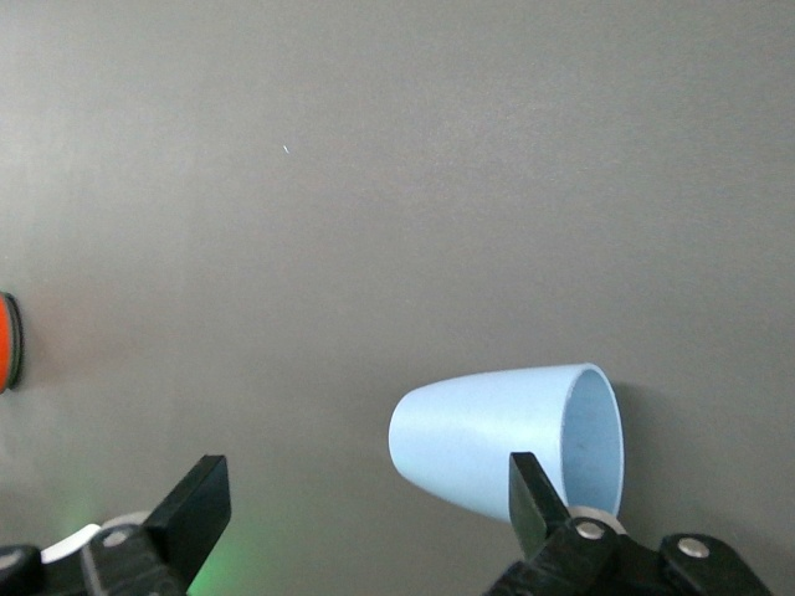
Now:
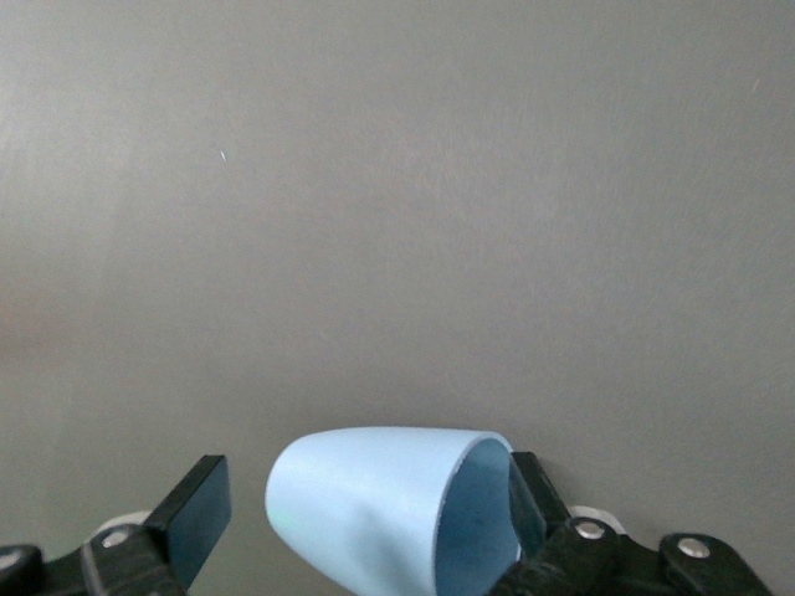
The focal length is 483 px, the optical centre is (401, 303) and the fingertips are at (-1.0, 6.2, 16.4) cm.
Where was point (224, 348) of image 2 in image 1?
[314, 325]
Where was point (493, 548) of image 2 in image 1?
[596, 467]
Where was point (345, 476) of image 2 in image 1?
[465, 417]
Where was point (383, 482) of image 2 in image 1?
[502, 417]
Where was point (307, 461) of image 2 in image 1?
[424, 410]
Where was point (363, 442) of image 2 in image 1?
[473, 388]
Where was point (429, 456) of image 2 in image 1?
[540, 390]
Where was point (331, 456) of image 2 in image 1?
[445, 402]
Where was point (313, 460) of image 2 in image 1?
[430, 408]
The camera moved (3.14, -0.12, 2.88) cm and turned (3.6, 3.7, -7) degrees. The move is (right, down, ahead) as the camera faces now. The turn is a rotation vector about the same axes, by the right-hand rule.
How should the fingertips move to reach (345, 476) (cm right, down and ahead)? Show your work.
Same point in image 1: (465, 417)
Lens distortion: small
With the camera's turn undone = (465, 417) rotated by (-3.6, -3.7, 7) degrees = (418, 454)
Shift in x = 418 - 345 = 73 px
Pixels from centre = 418 - 401 = 17 px
Depth = (focal length · move right - pixels from centre · move ahead) / shift = (483 · 3.14 - 17 · 2.88) / 73 = (1516.62 - 48.96) / 73 = 1467.66 / 73 = 20.1 cm
Right of the camera = (x - centre x) · depth / focal length = (345 - 401) · 20.1 / 483 = -2.3 cm
Down from the camera = (y - centre y) · depth / focal length = (476 - 303) · 20.1 / 483 = 7.2 cm
From the fingertips = (right, down, depth) - fingertips = (-2.3, 7.2, 20.1) - (-1.0, 6.2, 16.4) = (-1.3, 1.0, 3.7) cm
Between the fingers? no
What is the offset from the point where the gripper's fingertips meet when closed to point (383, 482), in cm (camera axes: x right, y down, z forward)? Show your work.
Same point in image 1: (502, 417)
Lens distortion: small
With the camera's turn undone = (502, 417) rotated by (-3.6, -3.7, 7) degrees = (455, 458)
Shift in x = 455 - 383 = 72 px
Pixels from centre = 455 - 401 = 54 px
Depth = (focal length · move right - pixels from centre · move ahead) / shift = (483 · 3.14 - 54 · 2.88) / 72 = (1516.62 - 155.52) / 72 = 1361.1 / 72 = 18.9 cm
Right of the camera = (x - centre x) · depth / focal length = (383 - 401) · 18.9 / 483 = -0.7 cm
Down from the camera = (y - centre y) · depth / focal length = (482 - 303) · 18.9 / 483 = 7.0 cm
From the fingertips = (right, down, depth) - fingertips = (-0.7, 7.0, 18.9) - (-1.0, 6.2, 16.4) = (0.3, 0.8, 2.5) cm
Between the fingers? no
